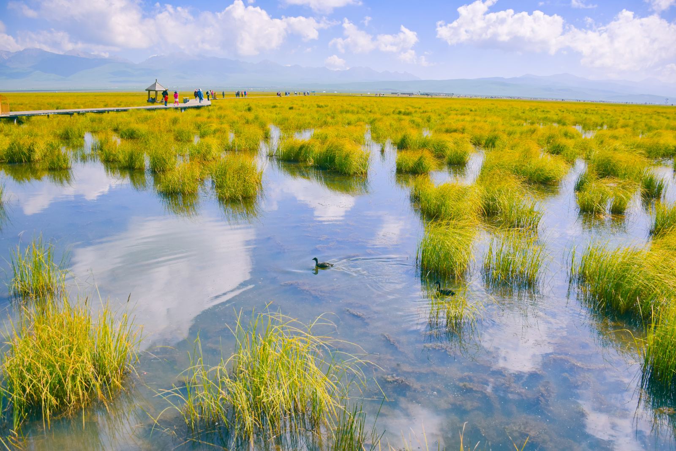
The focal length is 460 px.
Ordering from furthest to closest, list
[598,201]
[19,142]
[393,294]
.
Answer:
[19,142], [598,201], [393,294]

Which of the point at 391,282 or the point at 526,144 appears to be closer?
the point at 391,282

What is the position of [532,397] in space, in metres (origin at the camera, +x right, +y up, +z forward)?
(2.11, -1.87, 4.96)

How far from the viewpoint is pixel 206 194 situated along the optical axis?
13.4 meters

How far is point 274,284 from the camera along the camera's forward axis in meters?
7.50

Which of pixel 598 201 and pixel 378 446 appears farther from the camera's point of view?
pixel 598 201

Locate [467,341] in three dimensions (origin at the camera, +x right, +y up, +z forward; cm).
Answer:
(171, -152, 602)

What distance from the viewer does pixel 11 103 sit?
46531 mm

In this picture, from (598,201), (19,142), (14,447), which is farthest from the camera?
(19,142)

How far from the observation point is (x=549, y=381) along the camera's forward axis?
206 inches

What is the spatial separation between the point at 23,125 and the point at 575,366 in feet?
89.7

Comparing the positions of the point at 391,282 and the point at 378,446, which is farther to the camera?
the point at 391,282

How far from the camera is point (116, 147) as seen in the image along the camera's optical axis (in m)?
18.3

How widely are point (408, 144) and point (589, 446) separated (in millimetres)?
17881

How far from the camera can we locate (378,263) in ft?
27.9

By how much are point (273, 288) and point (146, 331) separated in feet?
6.64

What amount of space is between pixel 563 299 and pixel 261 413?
17.0 feet

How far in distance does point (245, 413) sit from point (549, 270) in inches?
249

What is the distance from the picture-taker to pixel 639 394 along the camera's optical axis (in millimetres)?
5039

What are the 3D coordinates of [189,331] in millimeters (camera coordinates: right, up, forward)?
(-1978, -1411, 6062)

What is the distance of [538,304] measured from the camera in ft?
23.1

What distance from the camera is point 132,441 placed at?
4.21 meters

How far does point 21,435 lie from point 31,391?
38 centimetres
